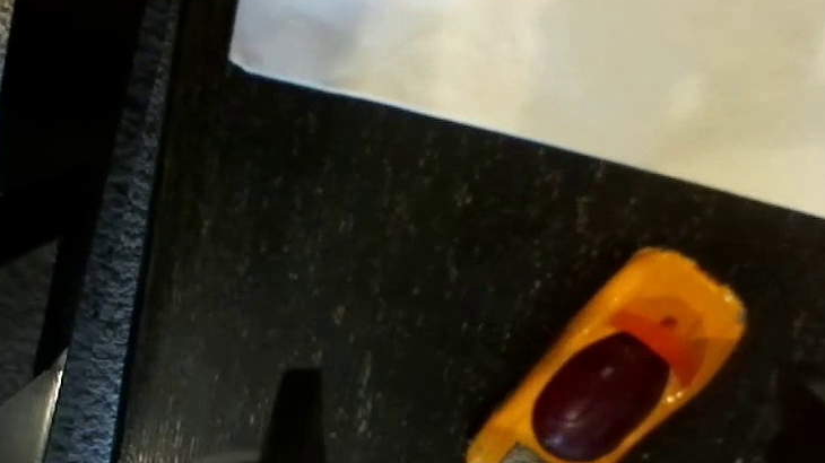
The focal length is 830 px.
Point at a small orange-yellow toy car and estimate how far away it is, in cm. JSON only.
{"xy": [642, 349], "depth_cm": 17.1}
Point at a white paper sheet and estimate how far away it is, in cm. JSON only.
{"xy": [798, 44], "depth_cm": 16.6}
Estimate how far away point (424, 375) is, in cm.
19.9
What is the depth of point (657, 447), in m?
0.20
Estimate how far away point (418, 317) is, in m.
0.20
